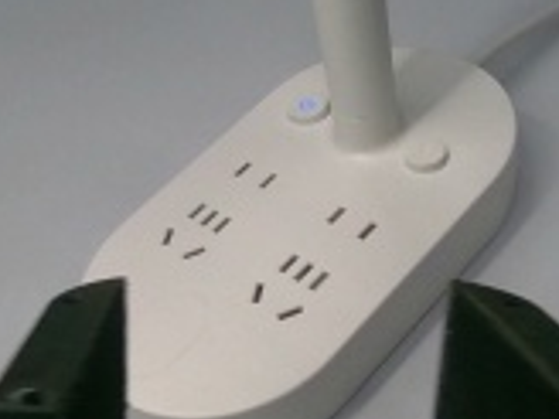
Depth of the post at (x=349, y=11) from the viewer? Reply in plain English.
=> Its depth is about 22.8 cm.
the camera and the point at (x=434, y=117) less than 40 cm apart? Return a boolean.
=> true
Taking depth into account, what's the distance between the small button at (x=308, y=103) and the post at (x=349, y=11)? Reply in plain English.
=> 6.4 cm
Depth to the small button at (x=308, y=103), please. Reply in plain English.
=> That's 28.8 cm.
Do you think the point at (x=66, y=376) or the point at (x=448, y=257) is closer to the camera? Reply in plain English.
=> Pretty sure it's the point at (x=66, y=376).
